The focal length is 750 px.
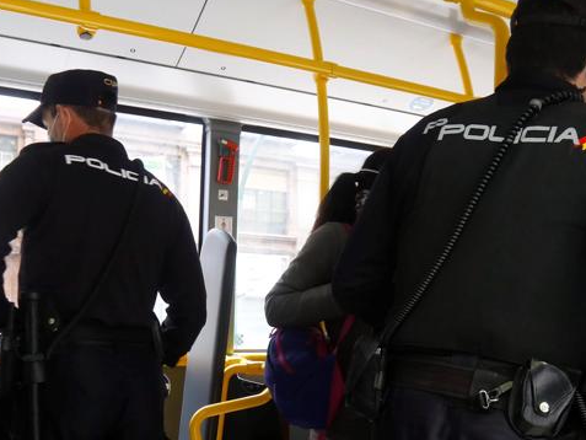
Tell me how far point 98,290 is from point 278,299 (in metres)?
0.54

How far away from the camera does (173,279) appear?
102 inches

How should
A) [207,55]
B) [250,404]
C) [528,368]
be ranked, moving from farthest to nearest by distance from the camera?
[207,55] > [250,404] > [528,368]

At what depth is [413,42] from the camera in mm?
3892

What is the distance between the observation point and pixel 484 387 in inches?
56.2

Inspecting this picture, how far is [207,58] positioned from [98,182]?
5.10ft

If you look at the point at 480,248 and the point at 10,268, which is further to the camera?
the point at 10,268

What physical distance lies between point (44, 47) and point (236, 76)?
0.94 m

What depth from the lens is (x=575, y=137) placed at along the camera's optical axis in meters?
1.46

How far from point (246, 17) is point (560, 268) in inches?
94.7

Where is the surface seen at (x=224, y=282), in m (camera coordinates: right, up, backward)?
(-0.28, -0.26, -3.10)

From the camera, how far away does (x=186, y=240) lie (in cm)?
258

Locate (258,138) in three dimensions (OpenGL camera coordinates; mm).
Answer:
(-206, 507, -4730)

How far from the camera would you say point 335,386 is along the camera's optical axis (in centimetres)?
238

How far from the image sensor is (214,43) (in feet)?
8.94

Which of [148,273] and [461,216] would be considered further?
[148,273]

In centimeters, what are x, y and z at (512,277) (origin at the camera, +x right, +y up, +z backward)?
(43, -11, -146)

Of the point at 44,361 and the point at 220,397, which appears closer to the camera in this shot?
the point at 44,361

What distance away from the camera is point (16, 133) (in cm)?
412

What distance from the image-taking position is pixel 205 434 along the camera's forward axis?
3070mm

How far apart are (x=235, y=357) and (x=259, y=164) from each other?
126 centimetres

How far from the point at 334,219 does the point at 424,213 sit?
2.80 feet

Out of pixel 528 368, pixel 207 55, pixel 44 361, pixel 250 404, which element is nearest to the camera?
pixel 528 368
